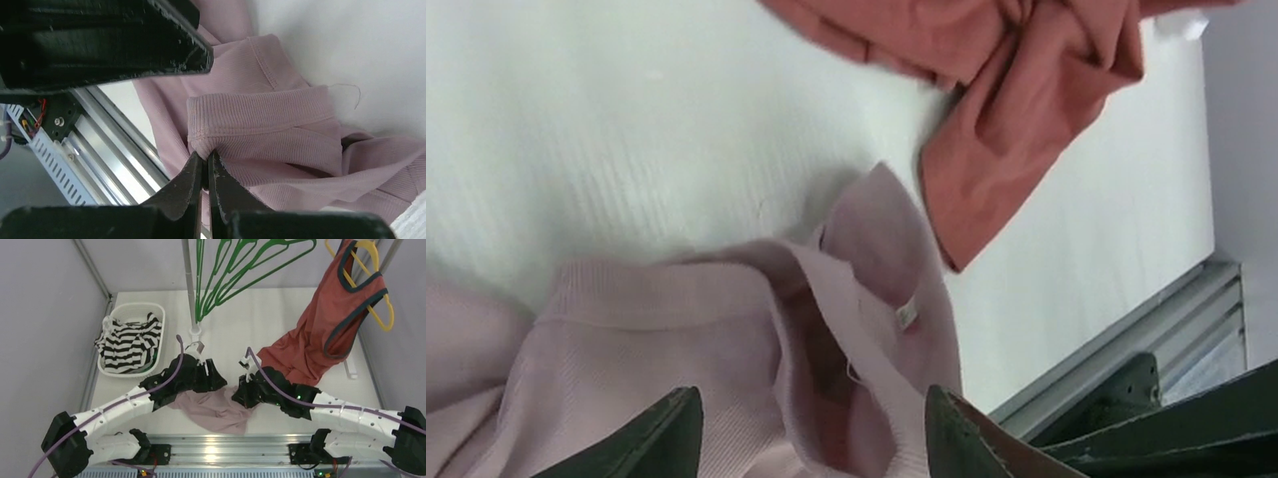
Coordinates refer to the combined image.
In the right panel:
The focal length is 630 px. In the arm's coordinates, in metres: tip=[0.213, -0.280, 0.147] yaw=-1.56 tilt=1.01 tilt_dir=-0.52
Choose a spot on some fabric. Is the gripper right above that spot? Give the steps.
Fabric: at (686, 367)
Where the gripper would land: (623, 357)
Gap right in the image ≈ 0.025 m
Gap up in the image ≈ -0.005 m
Image right, in the arm's axes = (cos(yaw), sin(yaw)) = (cos(-1.56), sin(-1.56)) = (0.011, -1.000)
Image up, in the arm's axes = (-sin(yaw), cos(yaw)) = (1.000, 0.011)
Move = gap right × image right + gap up × image up = 0.025 × (0.011, -1.000) + (-0.005) × (1.000, 0.011) = (-0.005, -0.025) m
Target = tip + move = (0.213, -0.280) + (-0.005, -0.025) = (0.208, -0.305) m
Distance to move = √((-0.005)² + (-0.025)²) = 0.025 m
Lined up (within 0.02 m)? 0.025 ≥ 0.02, so no
